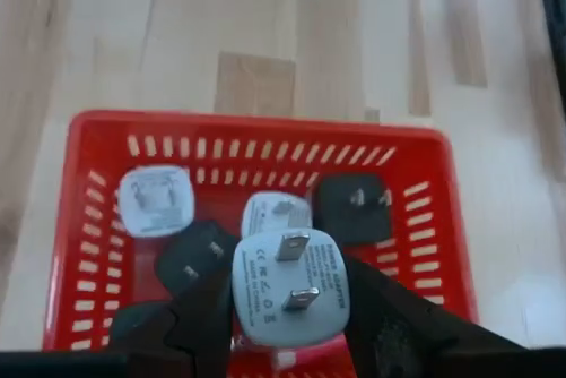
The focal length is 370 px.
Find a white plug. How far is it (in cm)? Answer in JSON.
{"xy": [156, 203], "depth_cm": 15.1}
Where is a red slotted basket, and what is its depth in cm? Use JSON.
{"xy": [244, 154], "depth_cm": 15.9}
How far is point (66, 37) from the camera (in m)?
0.205
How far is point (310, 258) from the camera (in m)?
0.096
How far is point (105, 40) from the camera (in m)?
0.208
